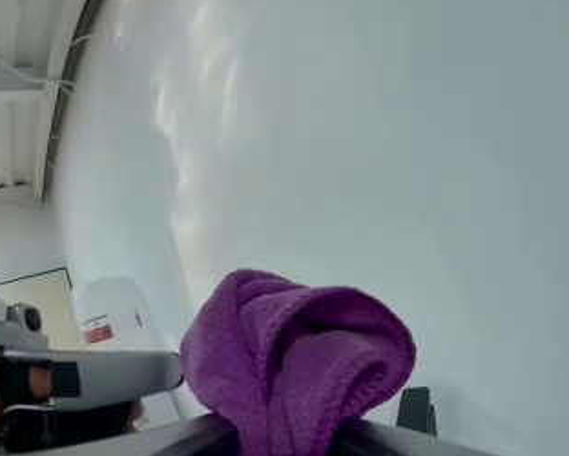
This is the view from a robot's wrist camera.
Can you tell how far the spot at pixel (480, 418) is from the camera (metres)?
I'd say 0.321 m.
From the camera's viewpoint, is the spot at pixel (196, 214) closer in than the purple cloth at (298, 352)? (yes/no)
no
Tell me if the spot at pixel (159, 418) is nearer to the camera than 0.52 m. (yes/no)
no
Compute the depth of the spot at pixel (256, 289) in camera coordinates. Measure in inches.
Its depth is about 4.5 in.
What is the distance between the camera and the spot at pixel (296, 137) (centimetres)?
Estimated at 51.2 cm.
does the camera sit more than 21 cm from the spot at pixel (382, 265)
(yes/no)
yes
